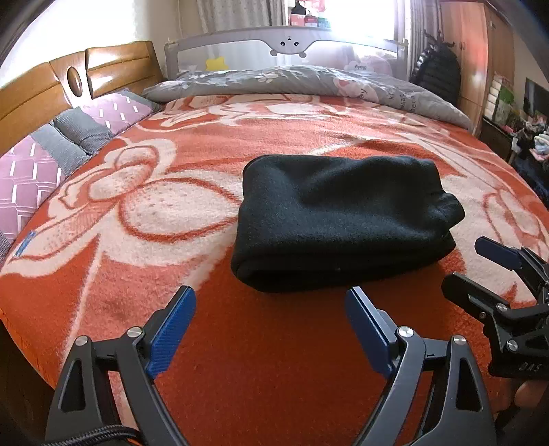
Q1. How much distance separates the camera from the spot at pixel (388, 175)? Answer in a sentence.
A1. It's 191 millimeters away.

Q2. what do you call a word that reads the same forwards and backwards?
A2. a palindrome

Q3. how far away is the grey quilt @ (308, 82) from the spot at pixel (201, 175)
Tell me briefly.
A3. Somewhere around 788 millimeters.

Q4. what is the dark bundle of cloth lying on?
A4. it's lying on the orange and cream patterned blanket.

Q5. For my depth test, please say which of the grey quilt @ (308, 82) and the spot @ (339, 219) is the farther object. Answer in a sentence.
A5. It would be the grey quilt.

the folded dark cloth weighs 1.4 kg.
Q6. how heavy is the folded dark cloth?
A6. it weighs 1.4 kg.

Q7. the depth at the orange flowered blanket @ (171, 213)? Answer in a sentence.
A7. The depth is 290 millimeters.

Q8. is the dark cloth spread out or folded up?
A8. folded up

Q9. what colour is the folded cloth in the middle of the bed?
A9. it's a very dark colour, close to black.

